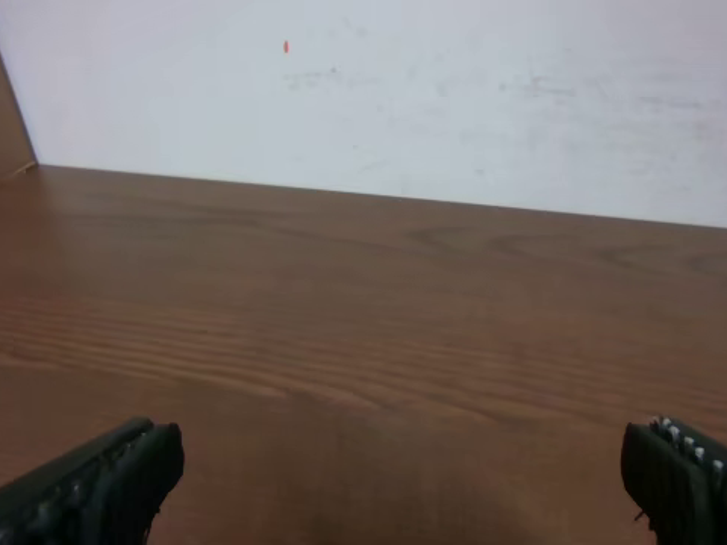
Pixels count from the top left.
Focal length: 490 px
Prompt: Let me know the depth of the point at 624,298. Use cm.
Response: In camera coordinates, the point at 624,298 has a depth of 43.5 cm.

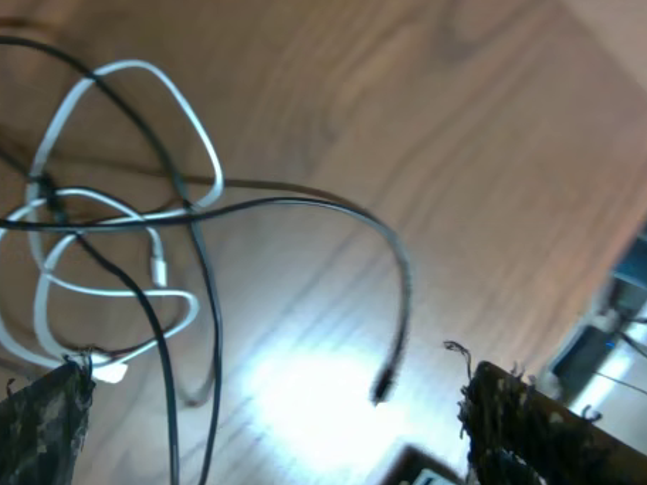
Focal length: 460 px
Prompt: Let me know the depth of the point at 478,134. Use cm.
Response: In camera coordinates, the point at 478,134 has a depth of 36.3 cm.

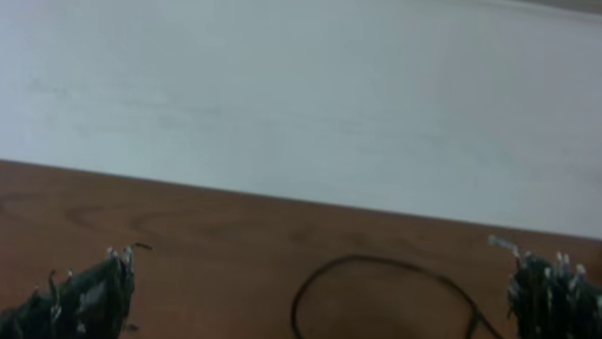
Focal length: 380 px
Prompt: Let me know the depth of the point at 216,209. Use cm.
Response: In camera coordinates, the point at 216,209 has a depth of 62.3 cm.

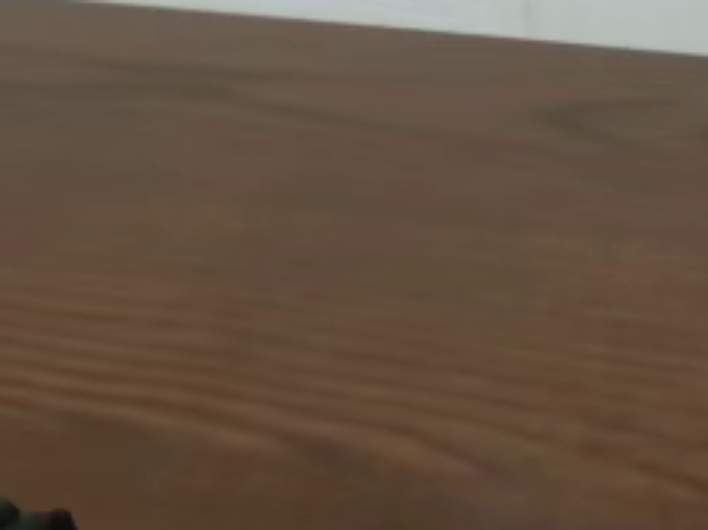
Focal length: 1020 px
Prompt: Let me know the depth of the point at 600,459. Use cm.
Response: In camera coordinates, the point at 600,459 has a depth of 32.9 cm.

